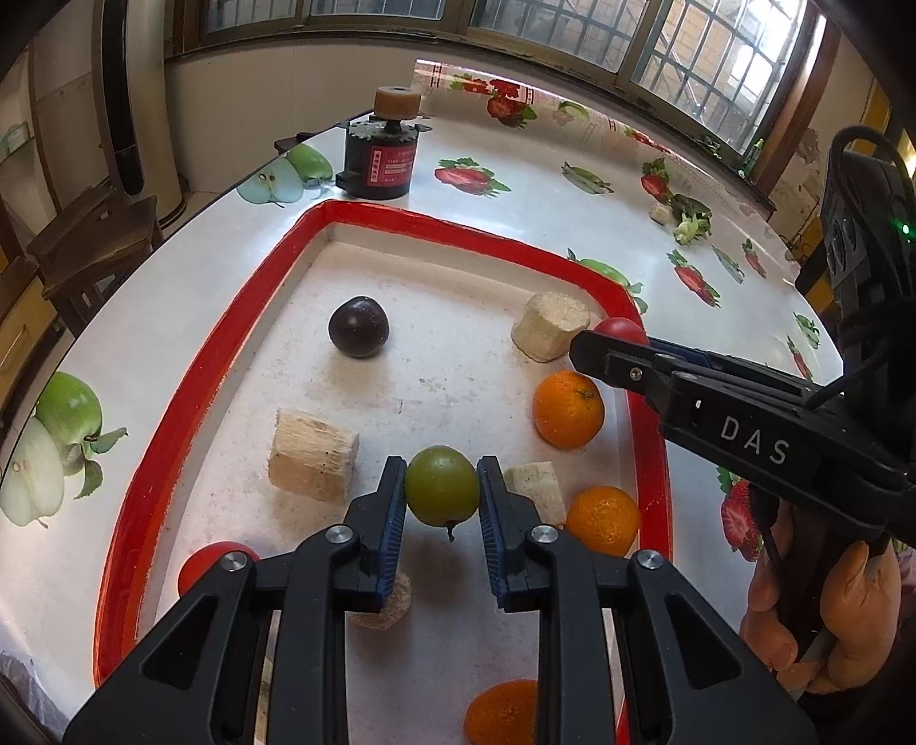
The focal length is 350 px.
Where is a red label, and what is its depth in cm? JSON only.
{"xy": [381, 164], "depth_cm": 22.9}
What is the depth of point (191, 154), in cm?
123.8
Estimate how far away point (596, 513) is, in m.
0.117
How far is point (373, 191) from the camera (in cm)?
24.9
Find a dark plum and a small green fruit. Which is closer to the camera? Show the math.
Dark plum: pixel (359, 327), depth ≈ 15.3 cm
Small green fruit: pixel (442, 486), depth ≈ 10.7 cm
Comparison: 10.7 < 15.3
Answer: small green fruit
